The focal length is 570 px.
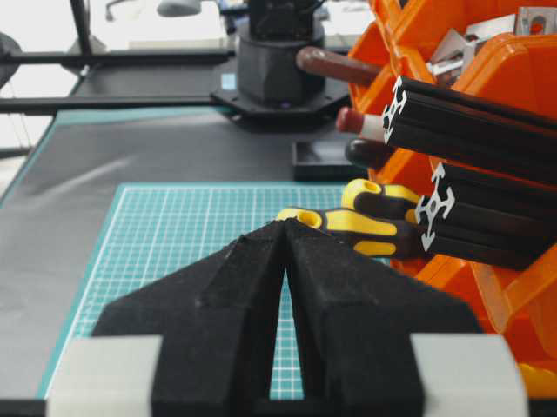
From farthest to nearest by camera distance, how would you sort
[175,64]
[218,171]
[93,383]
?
[175,64] → [218,171] → [93,383]

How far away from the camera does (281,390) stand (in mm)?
384

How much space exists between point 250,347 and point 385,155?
0.268m

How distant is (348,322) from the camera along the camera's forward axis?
82 millimetres

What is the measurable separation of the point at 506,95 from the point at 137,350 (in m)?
0.188

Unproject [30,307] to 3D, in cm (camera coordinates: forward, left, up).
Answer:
(46.8, 20.3, -7.5)

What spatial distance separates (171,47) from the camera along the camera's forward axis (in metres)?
0.851

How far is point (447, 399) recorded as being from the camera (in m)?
0.068

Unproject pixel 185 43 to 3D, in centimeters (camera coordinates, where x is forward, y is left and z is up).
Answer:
(85.7, 13.6, 26.2)

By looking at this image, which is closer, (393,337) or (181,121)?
(393,337)

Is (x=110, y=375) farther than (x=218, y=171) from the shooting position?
No

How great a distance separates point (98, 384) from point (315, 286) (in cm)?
4.1

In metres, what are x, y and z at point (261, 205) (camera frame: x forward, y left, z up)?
(0.566, 0.014, 0.011)

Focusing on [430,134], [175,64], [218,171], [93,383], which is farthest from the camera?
[175,64]

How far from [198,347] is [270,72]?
58.2cm

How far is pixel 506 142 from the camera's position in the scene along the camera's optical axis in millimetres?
192

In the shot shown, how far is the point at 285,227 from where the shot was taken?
145 mm

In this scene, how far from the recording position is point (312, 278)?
10.1 centimetres

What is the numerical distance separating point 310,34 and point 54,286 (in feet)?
1.205

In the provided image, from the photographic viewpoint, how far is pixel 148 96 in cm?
71.8

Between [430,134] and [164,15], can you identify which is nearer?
[430,134]

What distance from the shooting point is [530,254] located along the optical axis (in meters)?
0.189

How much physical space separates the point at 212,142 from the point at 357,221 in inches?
15.47
